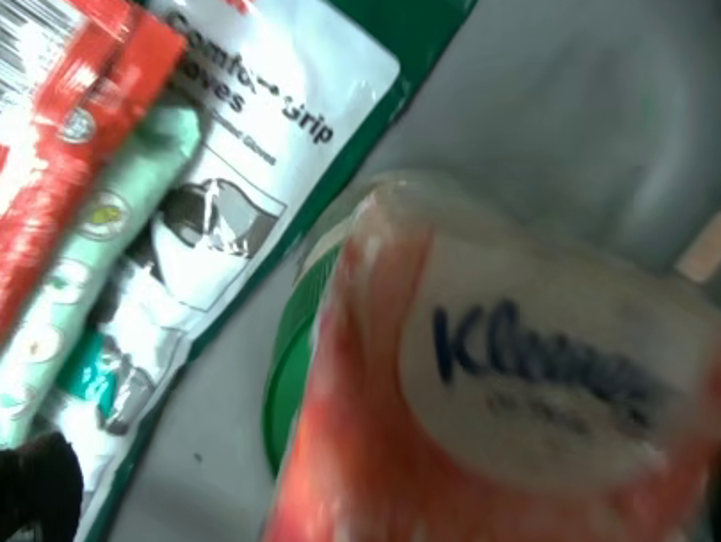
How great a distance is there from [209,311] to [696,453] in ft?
0.426

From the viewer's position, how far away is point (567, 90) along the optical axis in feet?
0.520

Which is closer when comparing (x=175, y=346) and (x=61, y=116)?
(x=61, y=116)

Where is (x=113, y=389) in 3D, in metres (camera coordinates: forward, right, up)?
(0.172, -0.071, -0.034)

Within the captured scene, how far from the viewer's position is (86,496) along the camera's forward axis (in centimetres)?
9.1

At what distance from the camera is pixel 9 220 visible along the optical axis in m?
0.131

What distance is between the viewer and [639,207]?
169 millimetres

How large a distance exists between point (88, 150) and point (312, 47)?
0.058 meters

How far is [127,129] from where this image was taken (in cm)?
12.9

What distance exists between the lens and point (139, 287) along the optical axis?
0.539ft

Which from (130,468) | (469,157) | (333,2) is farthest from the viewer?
(130,468)

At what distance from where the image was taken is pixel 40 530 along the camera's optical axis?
0.081 meters

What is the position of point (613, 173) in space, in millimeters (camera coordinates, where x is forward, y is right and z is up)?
(167, 76, 29)

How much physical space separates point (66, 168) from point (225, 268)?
4.7 cm

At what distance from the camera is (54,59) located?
0.119 meters

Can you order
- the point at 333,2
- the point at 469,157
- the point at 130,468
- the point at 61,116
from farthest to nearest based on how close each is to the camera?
1. the point at 130,468
2. the point at 469,157
3. the point at 333,2
4. the point at 61,116

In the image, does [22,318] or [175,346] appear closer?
[22,318]

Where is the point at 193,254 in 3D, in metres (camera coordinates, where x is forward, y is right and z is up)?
(0.160, -0.045, 0.005)

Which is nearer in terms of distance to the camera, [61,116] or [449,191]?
[61,116]

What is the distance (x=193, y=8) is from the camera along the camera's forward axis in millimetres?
141

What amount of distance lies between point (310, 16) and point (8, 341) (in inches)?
4.30

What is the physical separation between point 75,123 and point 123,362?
73mm

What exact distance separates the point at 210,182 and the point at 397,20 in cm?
6.5
